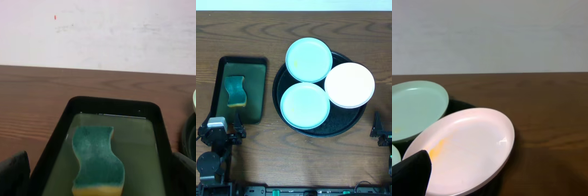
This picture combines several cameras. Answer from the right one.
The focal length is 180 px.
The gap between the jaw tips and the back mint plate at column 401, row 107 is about 40.1 cm.
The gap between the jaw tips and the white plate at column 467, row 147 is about 23.1 cm.
